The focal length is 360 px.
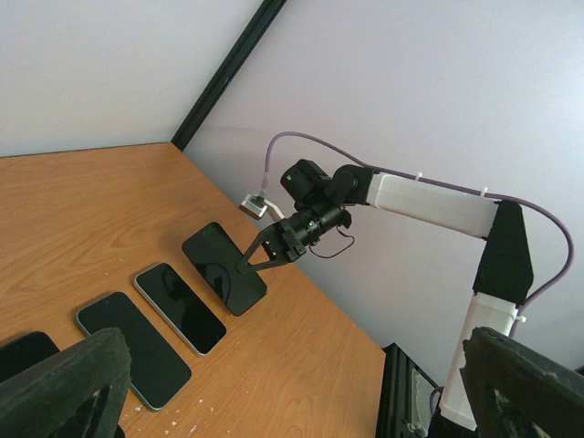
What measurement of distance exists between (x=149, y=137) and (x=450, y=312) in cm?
77.6

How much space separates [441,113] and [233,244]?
481 millimetres

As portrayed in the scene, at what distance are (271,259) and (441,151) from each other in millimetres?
419

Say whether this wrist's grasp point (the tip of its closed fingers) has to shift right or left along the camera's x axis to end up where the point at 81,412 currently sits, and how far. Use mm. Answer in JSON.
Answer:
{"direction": "left", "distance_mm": 48}

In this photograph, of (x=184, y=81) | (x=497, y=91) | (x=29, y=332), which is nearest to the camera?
(x=29, y=332)

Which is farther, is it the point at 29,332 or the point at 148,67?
the point at 148,67

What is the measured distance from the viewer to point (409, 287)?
2.675 ft

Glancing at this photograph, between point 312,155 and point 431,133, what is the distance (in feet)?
0.828

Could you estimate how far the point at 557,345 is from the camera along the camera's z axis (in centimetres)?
74.6

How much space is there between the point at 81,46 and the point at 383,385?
2.559ft

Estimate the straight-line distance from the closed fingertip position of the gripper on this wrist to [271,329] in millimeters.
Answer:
541

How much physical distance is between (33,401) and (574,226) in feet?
2.814

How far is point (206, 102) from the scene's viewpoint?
32.57 inches

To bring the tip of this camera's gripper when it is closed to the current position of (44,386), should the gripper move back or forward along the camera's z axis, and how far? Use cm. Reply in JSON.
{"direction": "back", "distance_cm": 3.0}

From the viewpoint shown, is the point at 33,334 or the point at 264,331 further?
the point at 264,331

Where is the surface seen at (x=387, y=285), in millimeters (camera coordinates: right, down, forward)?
(228, 151, 829)

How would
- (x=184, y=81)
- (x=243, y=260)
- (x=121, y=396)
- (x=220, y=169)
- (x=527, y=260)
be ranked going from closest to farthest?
(x=121, y=396) < (x=527, y=260) < (x=243, y=260) < (x=184, y=81) < (x=220, y=169)

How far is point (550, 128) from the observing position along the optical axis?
0.651 meters

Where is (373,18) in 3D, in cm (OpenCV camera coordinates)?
(16.7, -39.7, 69.9)

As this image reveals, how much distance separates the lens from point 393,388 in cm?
72.0

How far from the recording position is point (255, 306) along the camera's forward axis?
63.0cm

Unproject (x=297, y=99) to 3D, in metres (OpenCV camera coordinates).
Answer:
(0.017, -0.265, 0.787)

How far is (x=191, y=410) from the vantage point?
1.379ft

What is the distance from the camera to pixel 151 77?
0.635 m

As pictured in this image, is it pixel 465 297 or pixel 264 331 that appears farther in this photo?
pixel 465 297

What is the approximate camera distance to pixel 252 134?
83.8 cm

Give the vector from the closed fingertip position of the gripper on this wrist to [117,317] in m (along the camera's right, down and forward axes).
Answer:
(-0.211, 0.083, 0.337)
